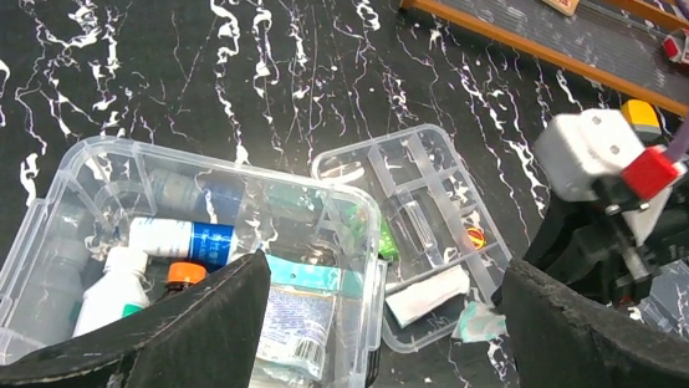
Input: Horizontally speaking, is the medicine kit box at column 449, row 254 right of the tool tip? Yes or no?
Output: yes
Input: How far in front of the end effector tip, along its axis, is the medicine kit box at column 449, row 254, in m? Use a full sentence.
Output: Moving straight along its axis, the tool tip reaches the level of the medicine kit box at column 449, row 254 after 0.202 m.
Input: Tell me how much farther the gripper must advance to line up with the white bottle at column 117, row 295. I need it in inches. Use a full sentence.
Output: The axial distance from the jaws to the white bottle at column 117, row 295 is 3.9 in.
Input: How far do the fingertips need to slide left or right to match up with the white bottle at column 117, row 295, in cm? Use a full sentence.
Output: Measured sideways from the fingers, the position of the white bottle at column 117, row 295 is 20.3 cm to the left.
